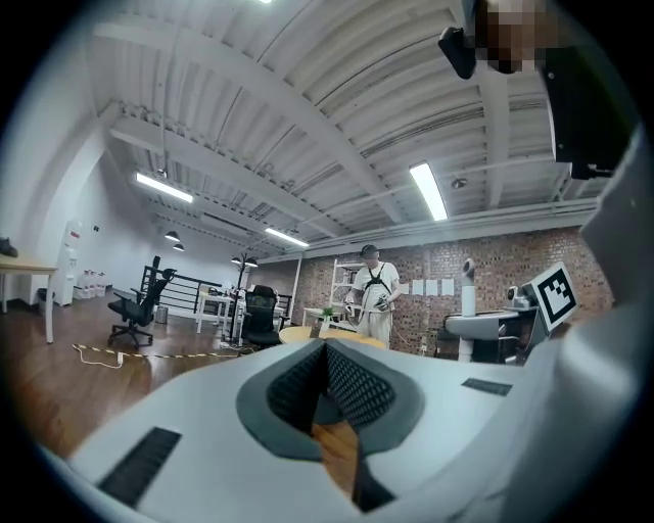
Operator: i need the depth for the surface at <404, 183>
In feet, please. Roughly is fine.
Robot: 9 ft
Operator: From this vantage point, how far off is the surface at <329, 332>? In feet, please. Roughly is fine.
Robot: 7 ft
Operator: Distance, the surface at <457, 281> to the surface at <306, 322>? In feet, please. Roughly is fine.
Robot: 16 ft
